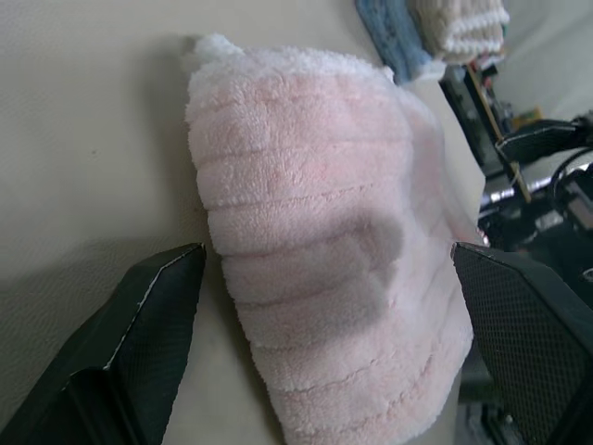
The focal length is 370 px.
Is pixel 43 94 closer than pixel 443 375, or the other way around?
pixel 43 94

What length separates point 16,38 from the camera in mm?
81

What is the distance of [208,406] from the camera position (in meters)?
0.082

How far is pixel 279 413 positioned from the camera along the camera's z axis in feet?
0.297

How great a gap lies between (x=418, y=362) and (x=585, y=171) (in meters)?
0.184

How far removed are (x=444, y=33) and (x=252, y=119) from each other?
0.947ft

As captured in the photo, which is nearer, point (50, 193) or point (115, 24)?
point (50, 193)

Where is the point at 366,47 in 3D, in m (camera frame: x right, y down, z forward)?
(0.061, -0.154, 0.315)

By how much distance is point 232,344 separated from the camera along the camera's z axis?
9.1 cm

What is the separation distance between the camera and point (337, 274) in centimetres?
8.9

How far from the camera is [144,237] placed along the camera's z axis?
0.285 ft

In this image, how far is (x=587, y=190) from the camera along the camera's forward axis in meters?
0.210

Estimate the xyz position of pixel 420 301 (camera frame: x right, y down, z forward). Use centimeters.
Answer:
(4.2, 2.6, 12.4)

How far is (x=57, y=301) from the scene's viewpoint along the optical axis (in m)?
0.071

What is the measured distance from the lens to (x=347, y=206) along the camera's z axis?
9.4 cm

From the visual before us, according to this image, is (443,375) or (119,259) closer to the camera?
(119,259)

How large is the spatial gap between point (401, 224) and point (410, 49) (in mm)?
276

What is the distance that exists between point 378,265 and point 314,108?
44 millimetres

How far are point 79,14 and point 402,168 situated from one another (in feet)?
0.330

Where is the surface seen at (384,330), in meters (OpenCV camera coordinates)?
(0.023, 0.028, 0.096)

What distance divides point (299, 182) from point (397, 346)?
5.3cm
